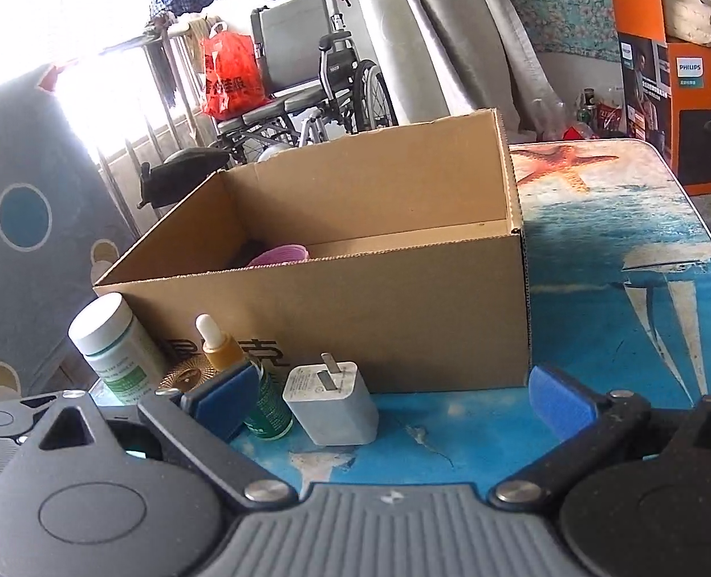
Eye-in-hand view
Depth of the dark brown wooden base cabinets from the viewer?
I can't see the dark brown wooden base cabinets here.

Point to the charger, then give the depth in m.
(x=329, y=403), 0.240 m

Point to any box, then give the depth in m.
(x=386, y=311), 0.239 m

